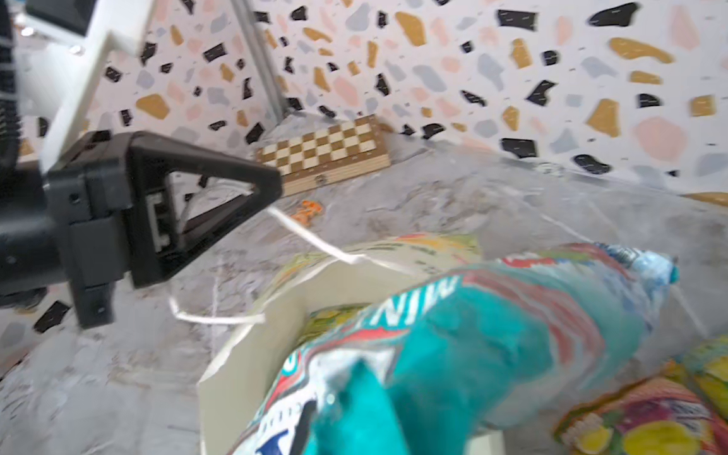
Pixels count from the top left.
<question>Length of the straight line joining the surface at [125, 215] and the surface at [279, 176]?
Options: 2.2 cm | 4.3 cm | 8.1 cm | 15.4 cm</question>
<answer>8.1 cm</answer>
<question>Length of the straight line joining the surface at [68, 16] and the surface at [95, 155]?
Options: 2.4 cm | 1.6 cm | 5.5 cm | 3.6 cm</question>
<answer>5.5 cm</answer>
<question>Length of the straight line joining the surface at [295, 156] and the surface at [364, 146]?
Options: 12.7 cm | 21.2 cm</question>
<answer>12.7 cm</answer>
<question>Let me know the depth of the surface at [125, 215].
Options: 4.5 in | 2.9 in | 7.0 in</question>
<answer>7.0 in</answer>
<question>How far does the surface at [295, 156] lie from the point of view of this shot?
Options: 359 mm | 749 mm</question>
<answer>749 mm</answer>
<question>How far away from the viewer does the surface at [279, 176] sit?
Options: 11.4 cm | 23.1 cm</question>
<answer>23.1 cm</answer>
